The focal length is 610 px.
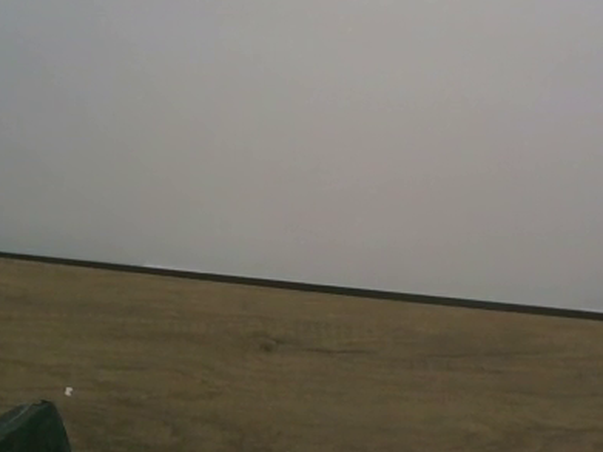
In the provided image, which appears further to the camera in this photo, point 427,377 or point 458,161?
point 458,161

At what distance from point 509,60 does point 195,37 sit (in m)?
0.30

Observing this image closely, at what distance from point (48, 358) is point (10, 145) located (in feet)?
0.70

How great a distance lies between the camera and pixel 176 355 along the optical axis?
1.837ft

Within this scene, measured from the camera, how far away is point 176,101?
1.911 ft

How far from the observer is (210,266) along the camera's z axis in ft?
2.26

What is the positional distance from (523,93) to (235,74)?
28.7 centimetres

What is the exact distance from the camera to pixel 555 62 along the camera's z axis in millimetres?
578

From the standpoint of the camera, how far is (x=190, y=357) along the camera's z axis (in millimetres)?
562

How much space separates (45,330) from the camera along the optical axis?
560mm

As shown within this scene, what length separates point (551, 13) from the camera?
21.73 inches

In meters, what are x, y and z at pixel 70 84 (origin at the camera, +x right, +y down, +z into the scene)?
(-0.213, -0.131, 0.569)

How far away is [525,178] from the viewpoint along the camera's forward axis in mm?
647

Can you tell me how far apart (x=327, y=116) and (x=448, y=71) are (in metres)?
0.12

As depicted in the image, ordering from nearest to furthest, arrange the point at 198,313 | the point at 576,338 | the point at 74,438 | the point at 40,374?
the point at 74,438
the point at 40,374
the point at 198,313
the point at 576,338

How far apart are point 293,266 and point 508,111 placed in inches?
11.34

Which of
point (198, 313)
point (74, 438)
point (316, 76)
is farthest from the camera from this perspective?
point (198, 313)

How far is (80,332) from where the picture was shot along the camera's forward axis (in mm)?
565

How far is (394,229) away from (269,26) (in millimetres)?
259

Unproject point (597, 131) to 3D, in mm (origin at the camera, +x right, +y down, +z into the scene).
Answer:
(316, -101, 621)

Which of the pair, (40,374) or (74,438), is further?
(40,374)

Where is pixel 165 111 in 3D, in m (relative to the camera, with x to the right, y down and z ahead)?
(-0.129, -0.110, 0.588)

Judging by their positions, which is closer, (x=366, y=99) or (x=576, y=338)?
(x=366, y=99)
